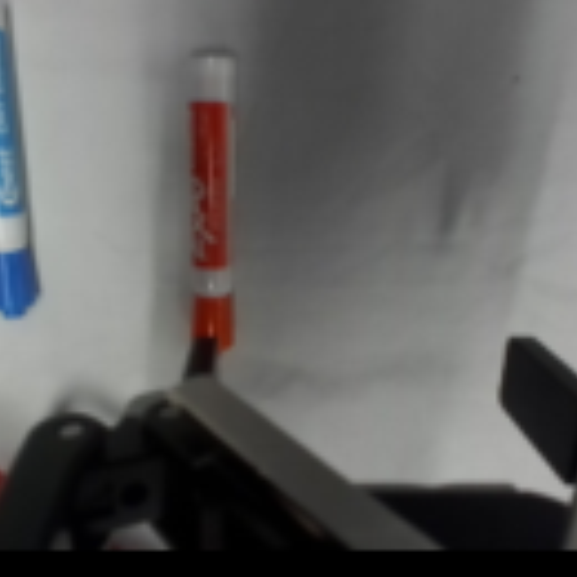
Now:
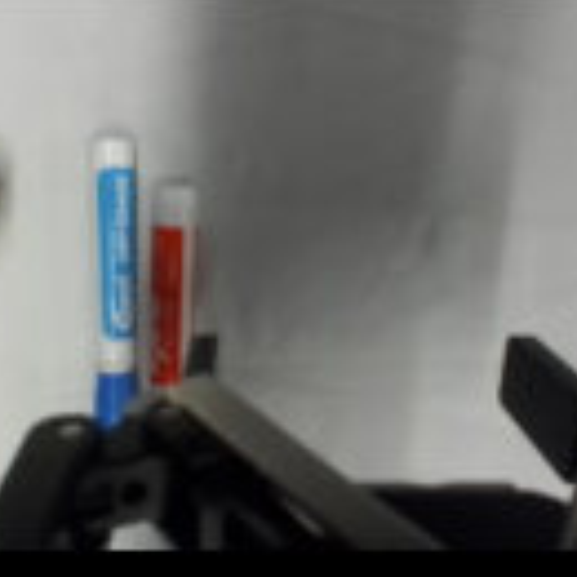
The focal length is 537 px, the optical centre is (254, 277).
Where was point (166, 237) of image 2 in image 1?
moved
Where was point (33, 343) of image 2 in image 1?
out of view
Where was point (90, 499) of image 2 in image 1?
on the gripper
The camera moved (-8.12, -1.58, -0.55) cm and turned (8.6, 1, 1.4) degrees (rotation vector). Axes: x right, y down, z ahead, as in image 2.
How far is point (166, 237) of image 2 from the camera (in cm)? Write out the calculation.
Same point in image 1: it moved, so can't triangulate
Estimated depth ≈ 21.9 cm
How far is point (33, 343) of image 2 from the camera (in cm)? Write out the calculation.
Same point in image 1: out of view, so can't triangulate
Estimated depth ≈ 22.4 cm
